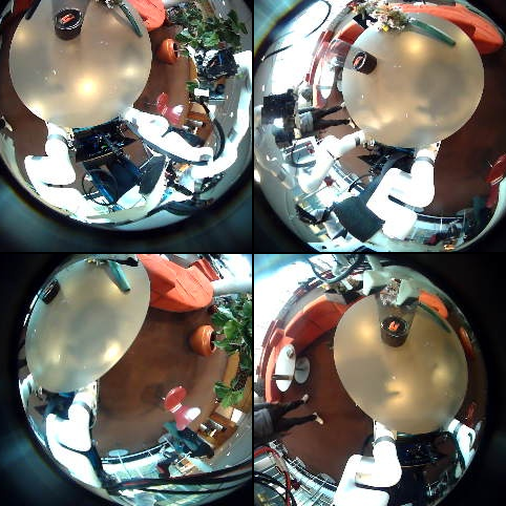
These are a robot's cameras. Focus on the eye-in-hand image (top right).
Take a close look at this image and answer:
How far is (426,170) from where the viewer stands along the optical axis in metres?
0.220

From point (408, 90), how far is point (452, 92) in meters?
0.184

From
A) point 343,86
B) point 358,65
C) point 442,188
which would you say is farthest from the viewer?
point 442,188

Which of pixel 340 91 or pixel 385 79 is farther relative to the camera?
pixel 340 91

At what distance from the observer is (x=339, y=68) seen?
1.621m

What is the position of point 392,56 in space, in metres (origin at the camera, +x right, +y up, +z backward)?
(0.050, 0.357, -0.315)

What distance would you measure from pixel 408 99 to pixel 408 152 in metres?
0.333

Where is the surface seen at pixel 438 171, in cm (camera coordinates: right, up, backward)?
(95.6, -79.2, -99.9)

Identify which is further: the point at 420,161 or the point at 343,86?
the point at 343,86

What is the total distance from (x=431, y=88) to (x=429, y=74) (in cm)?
6.0

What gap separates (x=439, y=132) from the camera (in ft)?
0.924

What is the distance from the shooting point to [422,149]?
35.1cm

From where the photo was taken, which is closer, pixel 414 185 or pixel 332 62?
pixel 414 185

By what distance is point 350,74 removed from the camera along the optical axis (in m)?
0.518

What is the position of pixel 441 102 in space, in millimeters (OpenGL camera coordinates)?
(242, 95, -250)

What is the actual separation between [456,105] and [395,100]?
27.3 cm

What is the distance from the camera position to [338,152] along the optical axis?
1.336ft

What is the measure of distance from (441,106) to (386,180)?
1.097 feet

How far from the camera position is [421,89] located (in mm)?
286

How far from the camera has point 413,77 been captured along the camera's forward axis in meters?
0.291

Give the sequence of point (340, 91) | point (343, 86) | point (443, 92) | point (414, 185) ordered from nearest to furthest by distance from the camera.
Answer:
point (414, 185)
point (443, 92)
point (343, 86)
point (340, 91)

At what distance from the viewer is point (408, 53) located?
10.43 inches

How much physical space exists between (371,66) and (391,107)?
0.252 metres
